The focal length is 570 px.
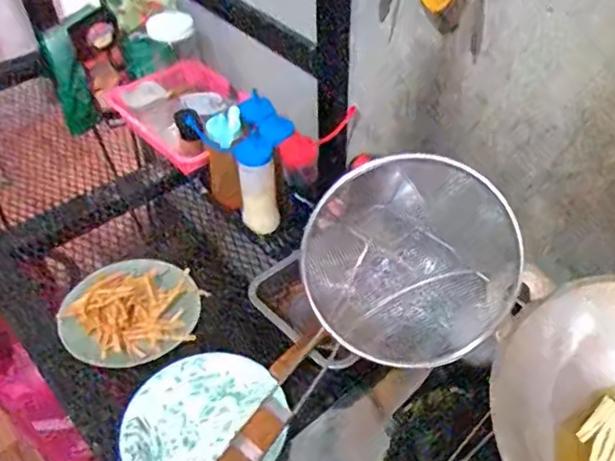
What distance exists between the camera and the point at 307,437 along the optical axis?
1.241m

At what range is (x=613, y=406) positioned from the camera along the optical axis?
2.023 feet

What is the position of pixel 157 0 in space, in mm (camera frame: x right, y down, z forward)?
(-324, -499, 1281)

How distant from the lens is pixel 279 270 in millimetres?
905

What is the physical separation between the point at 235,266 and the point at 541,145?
0.584 metres

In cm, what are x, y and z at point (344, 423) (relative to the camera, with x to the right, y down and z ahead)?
(8.1, 41.7, 123.5)

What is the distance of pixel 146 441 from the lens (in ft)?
2.567

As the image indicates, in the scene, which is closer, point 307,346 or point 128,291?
point 307,346

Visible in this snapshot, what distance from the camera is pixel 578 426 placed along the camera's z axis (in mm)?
607

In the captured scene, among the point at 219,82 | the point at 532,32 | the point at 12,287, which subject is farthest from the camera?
the point at 219,82

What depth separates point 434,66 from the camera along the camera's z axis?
2.782ft

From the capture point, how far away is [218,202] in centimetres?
112.6

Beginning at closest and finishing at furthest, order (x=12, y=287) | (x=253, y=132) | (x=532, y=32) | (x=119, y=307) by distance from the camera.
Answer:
1. (x=532, y=32)
2. (x=119, y=307)
3. (x=253, y=132)
4. (x=12, y=287)

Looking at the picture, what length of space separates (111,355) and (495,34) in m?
0.692

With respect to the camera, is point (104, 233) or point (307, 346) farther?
point (104, 233)

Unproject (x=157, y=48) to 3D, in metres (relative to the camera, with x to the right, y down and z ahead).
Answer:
(-0.336, -0.409, 1.327)

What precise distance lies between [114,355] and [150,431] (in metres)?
0.131

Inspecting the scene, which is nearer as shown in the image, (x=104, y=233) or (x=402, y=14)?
(x=402, y=14)

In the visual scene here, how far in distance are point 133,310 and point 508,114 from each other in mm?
626

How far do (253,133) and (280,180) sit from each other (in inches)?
3.75

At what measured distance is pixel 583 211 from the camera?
2.418ft

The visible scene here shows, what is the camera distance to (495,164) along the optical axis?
80.9 centimetres

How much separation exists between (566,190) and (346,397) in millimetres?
421
